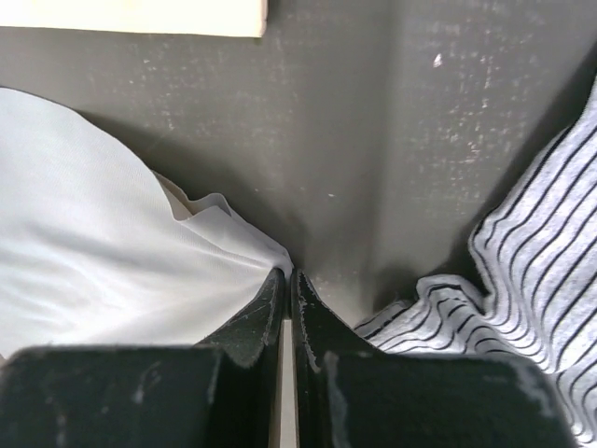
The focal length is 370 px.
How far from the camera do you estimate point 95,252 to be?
16.1 cm

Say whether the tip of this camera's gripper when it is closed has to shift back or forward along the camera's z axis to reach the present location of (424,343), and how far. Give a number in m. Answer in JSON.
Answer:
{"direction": "back", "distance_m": 0.023}

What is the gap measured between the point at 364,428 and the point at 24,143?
163mm

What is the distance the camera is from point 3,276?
0.605 ft

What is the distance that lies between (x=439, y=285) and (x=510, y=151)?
53 mm

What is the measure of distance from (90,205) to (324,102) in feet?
0.347

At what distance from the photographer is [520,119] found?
3.99 inches

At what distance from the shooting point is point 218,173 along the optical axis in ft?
0.430

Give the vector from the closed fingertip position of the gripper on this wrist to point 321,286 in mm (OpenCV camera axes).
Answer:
(13, 4, 2)

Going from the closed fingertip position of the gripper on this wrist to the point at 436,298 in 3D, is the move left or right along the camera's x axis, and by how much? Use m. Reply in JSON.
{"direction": "right", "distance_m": 0.055}

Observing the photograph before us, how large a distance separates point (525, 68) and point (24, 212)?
0.637 ft

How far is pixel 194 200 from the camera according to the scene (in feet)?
0.458

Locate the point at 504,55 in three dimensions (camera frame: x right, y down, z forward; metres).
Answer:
(0.053, -0.044, 0.094)

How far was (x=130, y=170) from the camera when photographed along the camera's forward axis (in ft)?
0.445

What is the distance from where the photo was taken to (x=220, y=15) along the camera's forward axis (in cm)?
9.5

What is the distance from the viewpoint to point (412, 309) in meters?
0.124

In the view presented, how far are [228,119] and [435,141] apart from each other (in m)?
0.065

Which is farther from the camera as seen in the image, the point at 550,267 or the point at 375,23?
the point at 550,267

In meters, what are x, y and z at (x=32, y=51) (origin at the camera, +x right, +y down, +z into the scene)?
(-0.088, -0.058, 0.119)

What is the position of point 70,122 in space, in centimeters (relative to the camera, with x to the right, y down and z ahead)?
(-8.2, -3.8, 13.0)

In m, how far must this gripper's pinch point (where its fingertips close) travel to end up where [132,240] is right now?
0.068

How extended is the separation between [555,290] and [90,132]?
172 mm

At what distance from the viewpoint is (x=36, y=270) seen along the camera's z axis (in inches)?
6.97

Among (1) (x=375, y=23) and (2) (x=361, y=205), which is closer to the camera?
(1) (x=375, y=23)
